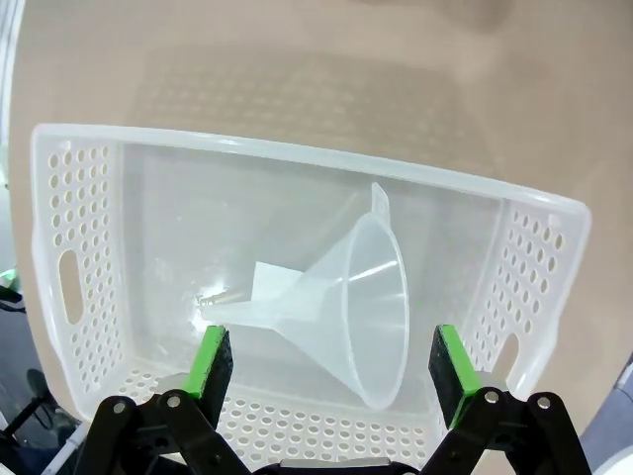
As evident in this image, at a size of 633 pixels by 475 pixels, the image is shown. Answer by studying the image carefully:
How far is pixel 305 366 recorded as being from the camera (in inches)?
10.11

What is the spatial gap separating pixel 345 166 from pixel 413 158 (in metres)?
0.084

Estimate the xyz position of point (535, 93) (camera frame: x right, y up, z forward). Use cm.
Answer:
(13.5, 9.3, 18.0)

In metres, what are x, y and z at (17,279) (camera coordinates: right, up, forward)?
(-0.478, -0.057, 0.420)

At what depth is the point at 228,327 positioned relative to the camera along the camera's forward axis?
0.253 metres

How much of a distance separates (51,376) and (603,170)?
55.2 cm

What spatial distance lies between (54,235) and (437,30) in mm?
258

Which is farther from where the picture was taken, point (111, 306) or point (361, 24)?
point (111, 306)

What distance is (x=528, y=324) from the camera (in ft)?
0.538

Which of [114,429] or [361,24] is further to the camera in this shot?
[361,24]

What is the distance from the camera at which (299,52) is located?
0.191 m

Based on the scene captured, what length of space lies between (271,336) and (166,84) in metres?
0.189

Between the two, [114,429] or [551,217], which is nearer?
[114,429]

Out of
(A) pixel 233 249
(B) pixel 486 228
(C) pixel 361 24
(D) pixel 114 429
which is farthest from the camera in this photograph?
(A) pixel 233 249

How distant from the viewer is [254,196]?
22.1 centimetres

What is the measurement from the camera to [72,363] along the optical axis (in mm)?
197

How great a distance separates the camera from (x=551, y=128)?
0.608 ft

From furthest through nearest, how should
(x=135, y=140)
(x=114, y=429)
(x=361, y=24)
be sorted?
(x=361, y=24) > (x=135, y=140) > (x=114, y=429)

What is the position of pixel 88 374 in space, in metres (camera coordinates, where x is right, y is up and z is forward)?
(-0.170, -0.097, 0.213)

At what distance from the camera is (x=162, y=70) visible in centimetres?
20.1

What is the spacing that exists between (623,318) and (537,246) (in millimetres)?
162

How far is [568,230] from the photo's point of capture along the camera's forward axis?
0.456ft

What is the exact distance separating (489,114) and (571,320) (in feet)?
0.551
